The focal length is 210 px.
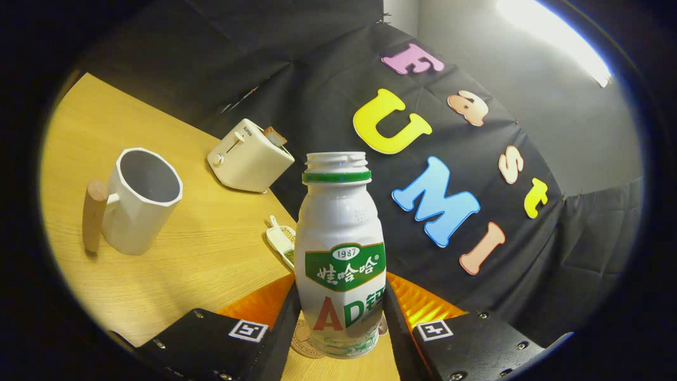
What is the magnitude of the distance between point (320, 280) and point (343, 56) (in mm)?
1404

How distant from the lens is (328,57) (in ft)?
3.471

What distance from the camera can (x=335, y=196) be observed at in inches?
4.07

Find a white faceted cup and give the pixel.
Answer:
[139,201]

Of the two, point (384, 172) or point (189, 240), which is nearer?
point (189, 240)

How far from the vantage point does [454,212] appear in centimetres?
79.8

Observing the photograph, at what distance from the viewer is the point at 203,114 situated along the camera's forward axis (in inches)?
36.81

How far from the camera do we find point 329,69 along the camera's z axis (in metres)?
1.038

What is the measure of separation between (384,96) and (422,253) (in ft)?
2.926

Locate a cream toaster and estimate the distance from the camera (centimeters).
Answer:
[249,156], 52.4 centimeters

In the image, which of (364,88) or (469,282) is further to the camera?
(364,88)

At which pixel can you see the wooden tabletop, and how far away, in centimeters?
(188,262), 22.7 centimeters

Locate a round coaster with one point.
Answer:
(305,342)

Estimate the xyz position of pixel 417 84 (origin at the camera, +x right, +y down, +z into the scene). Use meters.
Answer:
(0.438, -0.686, 0.957)

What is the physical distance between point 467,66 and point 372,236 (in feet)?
5.005

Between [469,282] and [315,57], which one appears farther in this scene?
[315,57]

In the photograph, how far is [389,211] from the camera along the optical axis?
840 mm

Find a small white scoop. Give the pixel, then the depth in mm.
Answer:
[282, 239], 499 mm

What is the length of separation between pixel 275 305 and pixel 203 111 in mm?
1262

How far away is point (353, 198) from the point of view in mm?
106

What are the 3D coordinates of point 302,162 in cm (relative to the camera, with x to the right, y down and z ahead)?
(-16.7, -15.0, 93.2)

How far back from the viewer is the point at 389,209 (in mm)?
842
